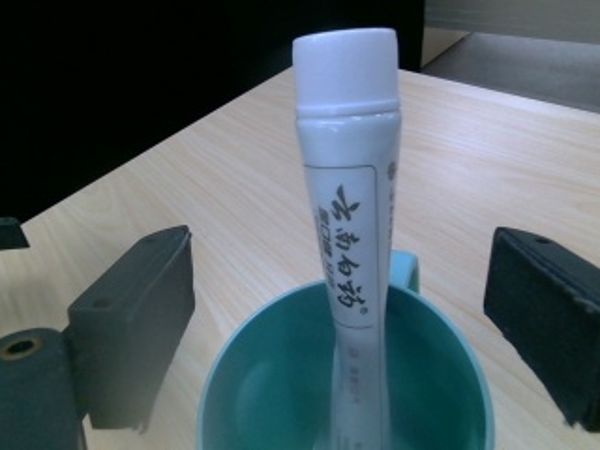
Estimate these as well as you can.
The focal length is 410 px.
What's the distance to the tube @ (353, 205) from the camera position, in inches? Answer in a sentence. The depth of the tube @ (353, 205) is 3.9 inches.
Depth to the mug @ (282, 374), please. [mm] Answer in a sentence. The range from the camera to the mug @ (282, 374) is 166 millimetres.
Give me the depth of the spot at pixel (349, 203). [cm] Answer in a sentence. The spot at pixel (349, 203) lies at roughly 10.0 centimetres from the camera.
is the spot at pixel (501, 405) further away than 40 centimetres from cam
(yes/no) No.
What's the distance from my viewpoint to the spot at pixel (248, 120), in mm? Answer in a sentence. From where the picture was taken, the spot at pixel (248, 120) is about 473 millimetres away.
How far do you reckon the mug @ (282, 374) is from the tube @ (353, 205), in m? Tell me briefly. Straight-line distance, the mug @ (282, 374) to the tube @ (353, 205): 0.095 metres.
